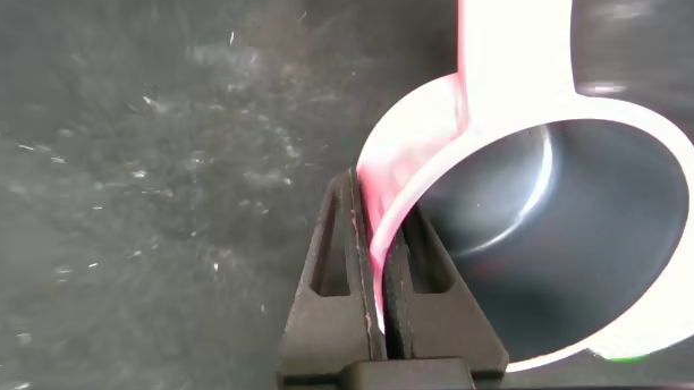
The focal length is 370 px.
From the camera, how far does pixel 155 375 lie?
18.8 cm

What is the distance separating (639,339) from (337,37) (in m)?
0.21

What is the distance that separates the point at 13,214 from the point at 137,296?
0.209 ft

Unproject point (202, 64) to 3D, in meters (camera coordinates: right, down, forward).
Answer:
(-0.061, -0.055, 0.151)

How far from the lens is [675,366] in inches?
9.87

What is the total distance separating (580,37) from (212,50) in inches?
6.54

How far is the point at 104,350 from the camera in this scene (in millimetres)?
179

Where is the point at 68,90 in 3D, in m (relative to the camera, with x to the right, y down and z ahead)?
(-0.114, -0.043, 0.145)

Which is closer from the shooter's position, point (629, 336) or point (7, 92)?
point (7, 92)

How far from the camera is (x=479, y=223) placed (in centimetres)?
14.0

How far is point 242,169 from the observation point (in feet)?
0.54

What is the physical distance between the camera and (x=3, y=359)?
0.566 feet

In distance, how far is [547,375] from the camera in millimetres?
231

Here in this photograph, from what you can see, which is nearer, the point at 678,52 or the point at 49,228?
the point at 49,228

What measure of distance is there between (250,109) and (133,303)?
0.11 m

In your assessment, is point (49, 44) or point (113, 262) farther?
point (113, 262)

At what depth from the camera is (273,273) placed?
182mm

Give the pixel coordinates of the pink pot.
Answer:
[546,219]
